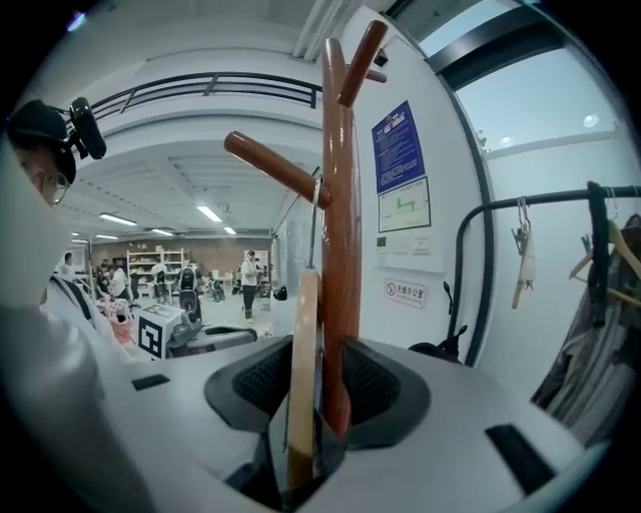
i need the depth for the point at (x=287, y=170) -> ~3.9 in
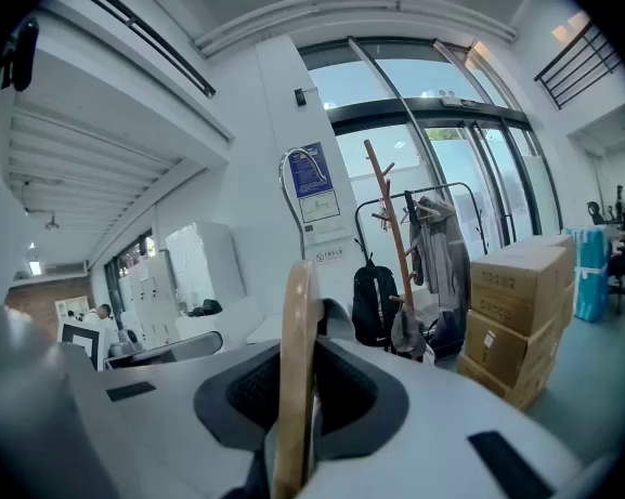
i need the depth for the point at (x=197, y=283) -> ~41.2 in
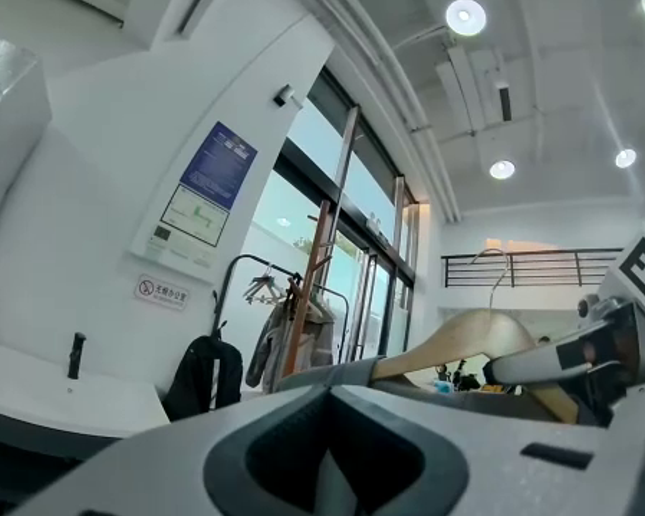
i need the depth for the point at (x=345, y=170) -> ~101.9 in
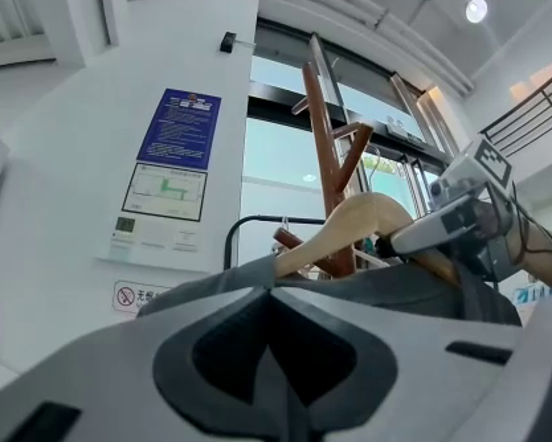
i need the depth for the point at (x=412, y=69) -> ~109.7 in
